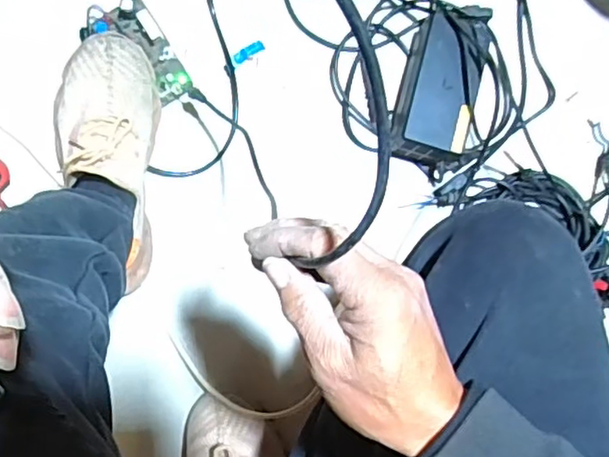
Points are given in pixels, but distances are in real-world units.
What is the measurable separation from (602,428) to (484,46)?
0.483 m

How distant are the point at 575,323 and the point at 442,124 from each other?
37.0cm

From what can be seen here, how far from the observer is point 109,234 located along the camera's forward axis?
1.768ft

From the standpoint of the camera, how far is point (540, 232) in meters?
0.404

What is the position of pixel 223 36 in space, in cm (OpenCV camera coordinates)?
(-10.0, -23.6, 75.8)

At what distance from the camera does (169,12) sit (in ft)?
2.503

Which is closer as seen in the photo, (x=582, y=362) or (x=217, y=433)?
(x=582, y=362)

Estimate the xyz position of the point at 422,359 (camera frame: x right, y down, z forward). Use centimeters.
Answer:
(6.1, 6.8, 30.9)

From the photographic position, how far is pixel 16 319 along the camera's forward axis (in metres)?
0.187

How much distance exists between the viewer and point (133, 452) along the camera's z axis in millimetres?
720

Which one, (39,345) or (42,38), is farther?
(42,38)

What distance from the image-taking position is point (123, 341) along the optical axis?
28.65 inches

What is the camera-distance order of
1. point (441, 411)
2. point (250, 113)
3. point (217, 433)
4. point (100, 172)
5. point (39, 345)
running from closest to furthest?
point (39, 345), point (441, 411), point (100, 172), point (217, 433), point (250, 113)

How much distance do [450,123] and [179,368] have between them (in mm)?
439

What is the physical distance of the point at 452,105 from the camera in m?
0.713

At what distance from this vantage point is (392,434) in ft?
1.029

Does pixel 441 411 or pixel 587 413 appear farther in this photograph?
pixel 587 413

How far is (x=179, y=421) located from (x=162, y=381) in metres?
0.053

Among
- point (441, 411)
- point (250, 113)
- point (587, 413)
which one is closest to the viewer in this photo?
point (441, 411)

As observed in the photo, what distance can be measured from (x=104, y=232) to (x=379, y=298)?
316 mm

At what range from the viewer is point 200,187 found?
29.35 inches

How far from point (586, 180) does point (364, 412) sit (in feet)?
1.992

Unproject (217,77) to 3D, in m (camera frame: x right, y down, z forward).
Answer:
(-0.108, -0.186, 0.758)
